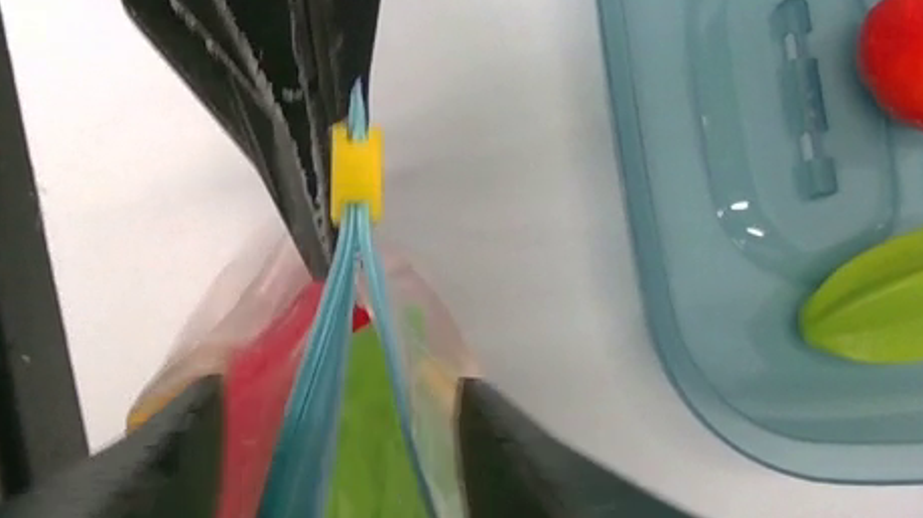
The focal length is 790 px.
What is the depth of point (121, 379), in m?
0.377
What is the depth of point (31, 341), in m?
0.379
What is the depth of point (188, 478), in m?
0.113
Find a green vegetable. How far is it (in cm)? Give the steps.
Position in the image: (897, 305)
Endpoints: (890, 240), (890, 363)
Size in pixels = 363 - 240 = 123 px
Actual size ≈ 5.9 cm
Distance = focal length · actual size / size in pixels = 790 · 5.9 / 123 = 37.9 cm
